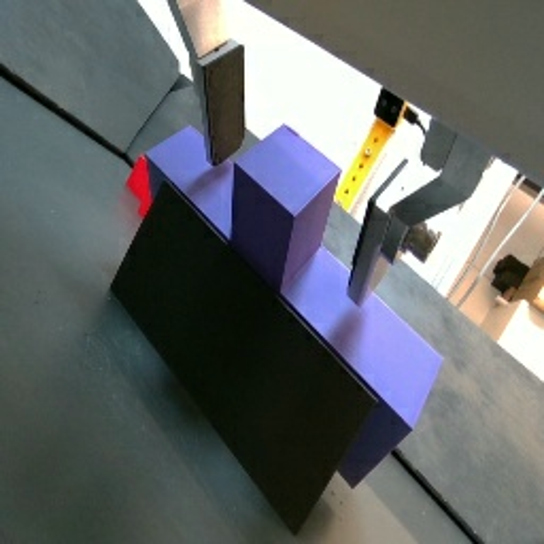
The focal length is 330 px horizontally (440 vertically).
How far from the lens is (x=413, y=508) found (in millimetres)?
247

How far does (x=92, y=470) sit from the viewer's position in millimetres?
84

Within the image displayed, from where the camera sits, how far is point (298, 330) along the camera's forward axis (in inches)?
5.13

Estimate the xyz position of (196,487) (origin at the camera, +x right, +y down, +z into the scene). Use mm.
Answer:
(-22, 51, 105)

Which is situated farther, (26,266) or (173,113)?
(173,113)

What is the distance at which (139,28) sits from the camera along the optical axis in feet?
1.660

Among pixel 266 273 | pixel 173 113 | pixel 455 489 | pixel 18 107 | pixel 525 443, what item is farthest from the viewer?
pixel 173 113

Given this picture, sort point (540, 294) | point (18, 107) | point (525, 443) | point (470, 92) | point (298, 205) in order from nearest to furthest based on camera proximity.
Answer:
point (470, 92) < point (298, 205) < point (18, 107) < point (525, 443) < point (540, 294)

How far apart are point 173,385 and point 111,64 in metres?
0.433

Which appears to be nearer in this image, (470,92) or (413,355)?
(470,92)

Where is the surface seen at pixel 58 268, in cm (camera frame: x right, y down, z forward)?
(-9.0, -0.2, 14.3)

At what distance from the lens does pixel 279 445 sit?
12.9cm

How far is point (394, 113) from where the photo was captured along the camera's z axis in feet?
1.689

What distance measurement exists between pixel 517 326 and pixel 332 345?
4.478 m

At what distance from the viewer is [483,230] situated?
19.27 inches

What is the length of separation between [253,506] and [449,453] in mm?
289

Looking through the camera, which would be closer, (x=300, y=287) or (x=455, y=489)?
(x=300, y=287)

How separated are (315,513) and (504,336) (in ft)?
14.188

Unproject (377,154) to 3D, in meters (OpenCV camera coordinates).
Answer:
(0.180, -0.146, 0.536)

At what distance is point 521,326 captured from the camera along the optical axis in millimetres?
3638

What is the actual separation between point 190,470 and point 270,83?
0.625 metres

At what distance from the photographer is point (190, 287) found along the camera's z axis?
0.148 metres

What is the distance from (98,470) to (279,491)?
6.8 cm
